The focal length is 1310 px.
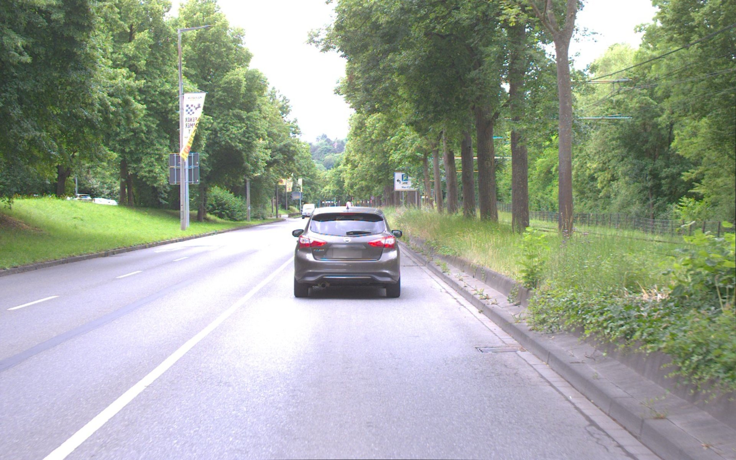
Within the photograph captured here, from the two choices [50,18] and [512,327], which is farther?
[50,18]

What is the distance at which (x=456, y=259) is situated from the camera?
32.2 m

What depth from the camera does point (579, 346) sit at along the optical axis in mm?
12810

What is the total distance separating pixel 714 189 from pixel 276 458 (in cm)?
6803

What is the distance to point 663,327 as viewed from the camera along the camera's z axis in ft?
35.4

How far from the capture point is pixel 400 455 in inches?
314

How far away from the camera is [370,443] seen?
852 cm

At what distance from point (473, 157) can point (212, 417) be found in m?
42.4

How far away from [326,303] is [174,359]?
7573 millimetres

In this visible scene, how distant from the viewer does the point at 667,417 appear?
8.50 m

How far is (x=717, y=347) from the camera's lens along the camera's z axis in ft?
29.0

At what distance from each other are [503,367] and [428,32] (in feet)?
88.8

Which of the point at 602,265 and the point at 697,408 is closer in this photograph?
the point at 697,408

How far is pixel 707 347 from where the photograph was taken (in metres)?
8.79

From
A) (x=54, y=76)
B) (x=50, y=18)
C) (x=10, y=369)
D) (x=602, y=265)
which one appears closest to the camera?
(x=10, y=369)

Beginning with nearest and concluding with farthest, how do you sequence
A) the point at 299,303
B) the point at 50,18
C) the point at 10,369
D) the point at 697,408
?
the point at 697,408 → the point at 10,369 → the point at 299,303 → the point at 50,18

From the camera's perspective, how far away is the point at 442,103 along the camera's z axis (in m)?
47.9

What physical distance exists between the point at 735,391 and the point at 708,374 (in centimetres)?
59

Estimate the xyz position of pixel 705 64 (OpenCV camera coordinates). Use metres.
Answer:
(14.97, -7.05, 57.85)

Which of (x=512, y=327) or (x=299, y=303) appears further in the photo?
(x=299, y=303)

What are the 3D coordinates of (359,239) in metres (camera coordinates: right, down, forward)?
(-0.09, 0.21, 20.73)

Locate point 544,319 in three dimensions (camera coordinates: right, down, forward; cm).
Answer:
(199, 103, 1461)

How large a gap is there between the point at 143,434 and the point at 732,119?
51246mm
